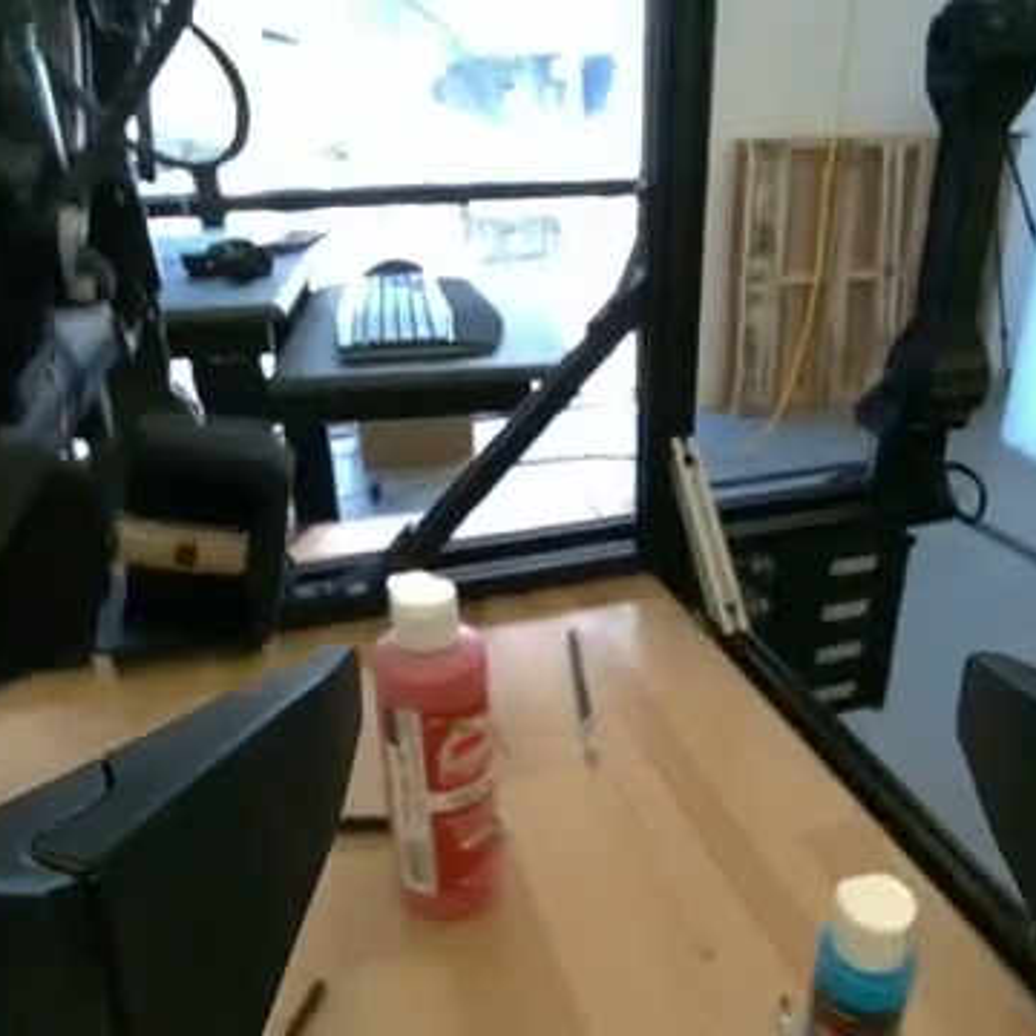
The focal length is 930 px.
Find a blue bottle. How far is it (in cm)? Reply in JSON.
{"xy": [864, 945], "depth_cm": 31.7}
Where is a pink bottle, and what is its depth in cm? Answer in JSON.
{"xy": [430, 666], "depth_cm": 38.9}
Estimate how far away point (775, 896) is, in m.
0.450
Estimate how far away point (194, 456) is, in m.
0.221
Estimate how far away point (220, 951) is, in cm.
7.5
